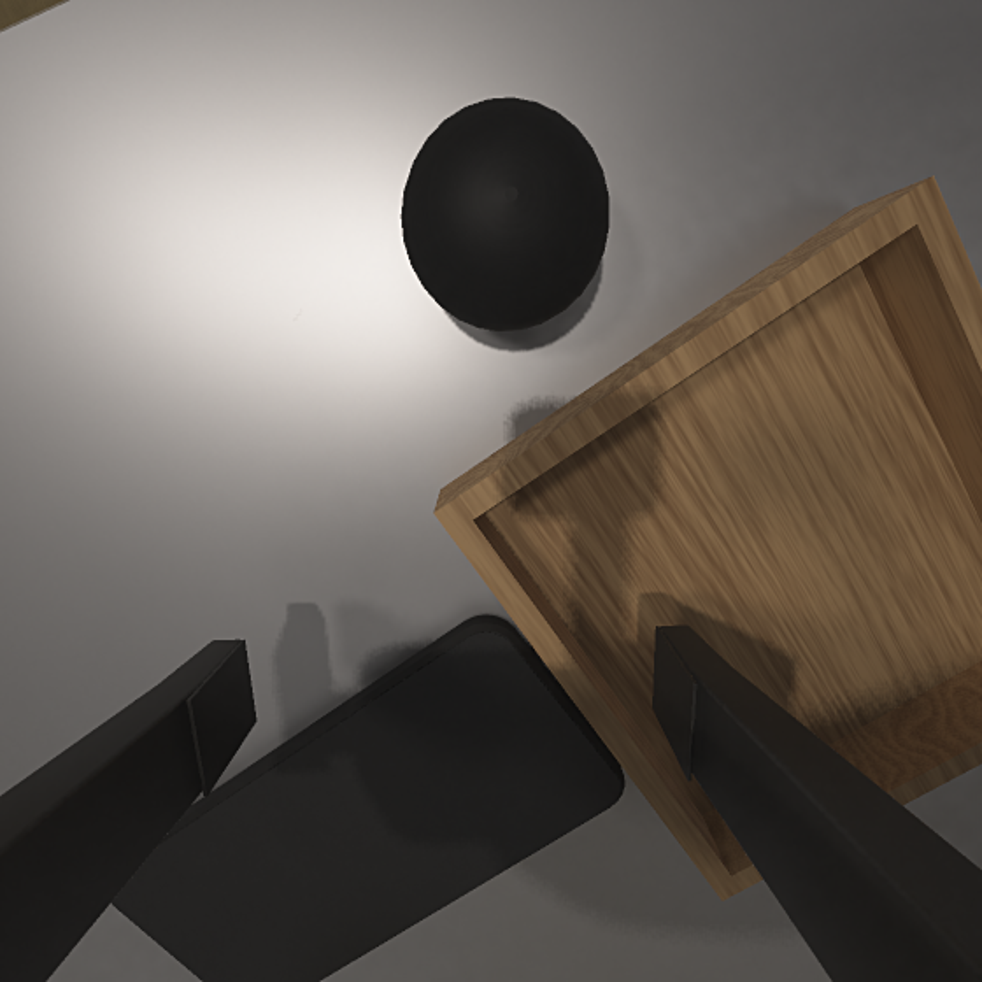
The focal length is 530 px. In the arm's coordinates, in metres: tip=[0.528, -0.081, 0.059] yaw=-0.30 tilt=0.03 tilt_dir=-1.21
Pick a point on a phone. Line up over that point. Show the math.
Phone: at (376, 814)
Spot straight below the gripper: (458, 603)
Error right in the picture ≈ -0.027 m
Error up in the picture ≈ -0.065 m
Picture right, in the arm's axes = (cos(yaw), sin(yaw)) = (cos(-0.30), sin(-0.30)) = (0.955, -0.296)
Picture up, in the arm's axes = (-sin(yaw), cos(yaw)) = (0.296, 0.955)
Move = error right × picture right + error up × picture up = -0.027 × (0.955, -0.296) + (-0.065) × (0.296, 0.955) = (-0.045, -0.054) m
Target = tip + move = (0.528, -0.081) + (-0.045, -0.054) = (0.483, -0.135) m
Distance to move = √((-0.045)² + (-0.054)²) = 0.070 m
Lined up to begin with (within 0.02 m)? 0.070 ≥ 0.02, so no
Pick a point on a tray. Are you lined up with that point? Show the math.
Tray: at (768, 514)
Spot straight below the gripper: (458, 603)
Error right in the picture ≈ 0.088 m
Error up in the picture ≈ 0.025 m
Picture right, in the arm's axes = (cos(yaw), sin(yaw)) = (cos(-0.30), sin(-0.30)) = (0.955, -0.296)
Picture up, in the arm's axes = (-sin(yaw), cos(yaw)) = (0.296, 0.955)
Move = error right × picture right + error up × picture up = 0.088 × (0.955, -0.296) + 0.025 × (0.296, 0.955) = (0.091, -0.002) m
Target = tip + move = (0.528, -0.081) + (0.091, -0.002) = (0.619, -0.083) m
Distance to move = √(0.091² + (-0.002)²) = 0.091 m
Lined up (within 0.02 m)? 0.091 ≥ 0.02, so no
